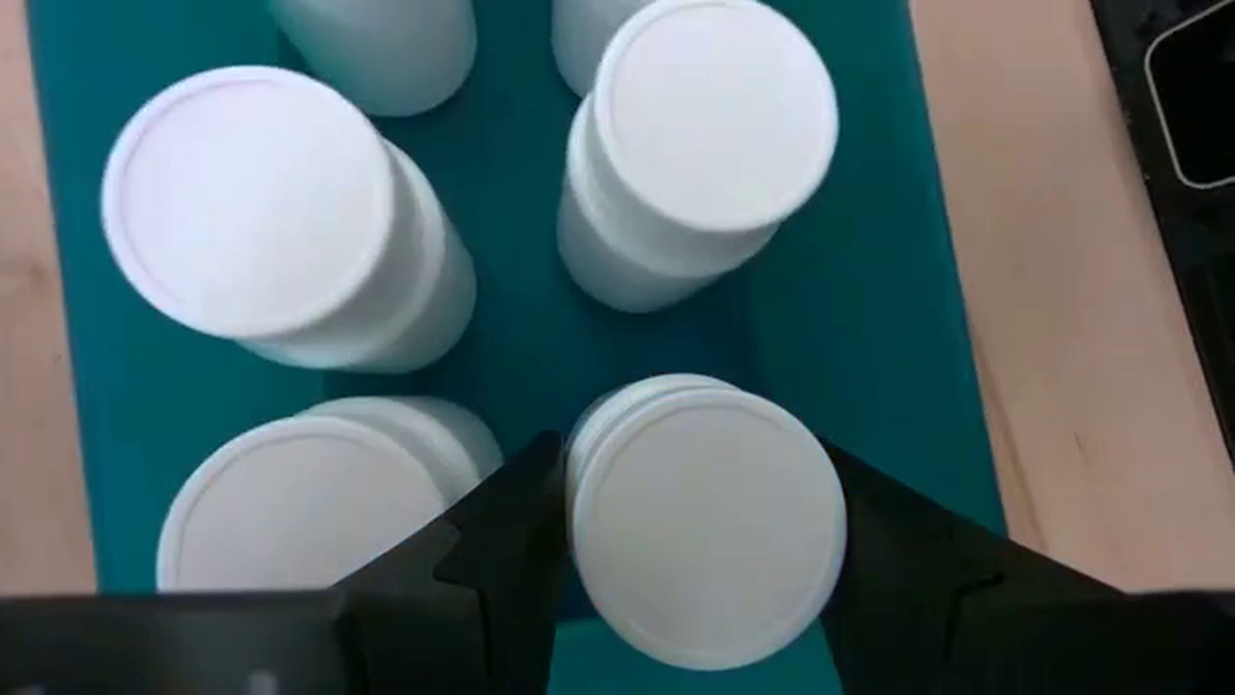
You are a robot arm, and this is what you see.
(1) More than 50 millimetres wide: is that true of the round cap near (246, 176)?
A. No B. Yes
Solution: A
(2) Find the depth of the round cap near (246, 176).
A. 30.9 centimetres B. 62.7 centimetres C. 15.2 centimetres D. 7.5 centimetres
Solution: D
